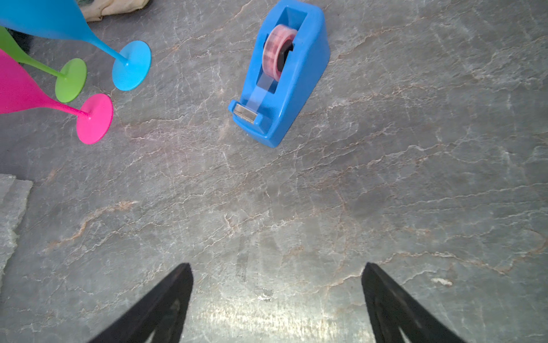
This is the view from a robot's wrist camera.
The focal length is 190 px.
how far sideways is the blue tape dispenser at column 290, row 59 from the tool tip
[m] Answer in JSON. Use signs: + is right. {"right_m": 0.011}
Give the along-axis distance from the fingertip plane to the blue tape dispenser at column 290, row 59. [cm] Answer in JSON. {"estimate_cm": 12.4}
